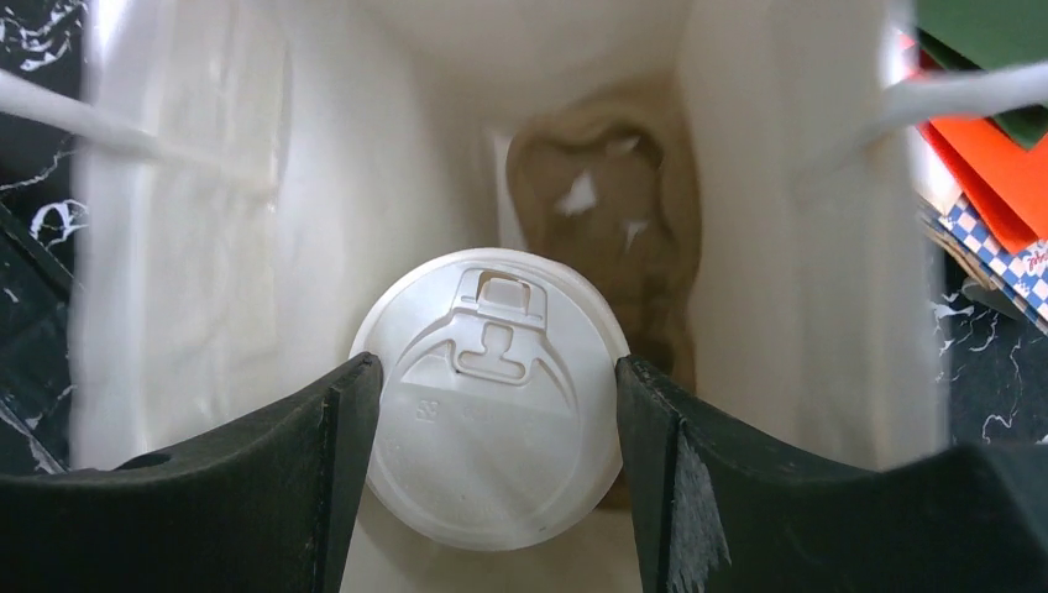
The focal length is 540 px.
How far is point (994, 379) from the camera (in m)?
0.402
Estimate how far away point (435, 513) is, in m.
0.150
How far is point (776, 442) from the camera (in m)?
0.085
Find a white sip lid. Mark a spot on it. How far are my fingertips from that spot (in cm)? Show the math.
Where the fingertips would meet: pixel (496, 365), depth ≈ 14.9 cm
White sip lid: pixel (488, 433), depth ≈ 15.1 cm
Ahead = object depth − fingertip depth = 15.1 − 14.9 = 0.2 cm
Right of the fingertips ≈ -0.2 cm
Down from the fingertips ≈ 1.9 cm
Straight-line distance = √(ahead² + right² + down²) = √(0.2² + (-0.2)² + 1.9²) = 1.9 cm
